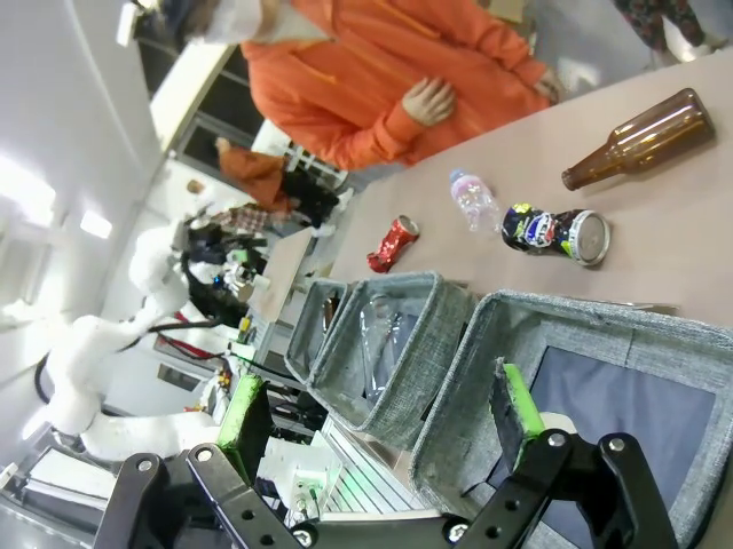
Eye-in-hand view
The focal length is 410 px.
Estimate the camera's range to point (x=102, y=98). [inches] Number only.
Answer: 103.4
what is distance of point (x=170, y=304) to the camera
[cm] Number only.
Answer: 93.9
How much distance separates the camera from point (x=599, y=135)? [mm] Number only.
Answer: 453
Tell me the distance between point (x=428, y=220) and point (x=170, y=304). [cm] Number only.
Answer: 63.8
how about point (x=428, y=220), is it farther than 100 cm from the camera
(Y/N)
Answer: N
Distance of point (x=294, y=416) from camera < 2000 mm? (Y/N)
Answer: N
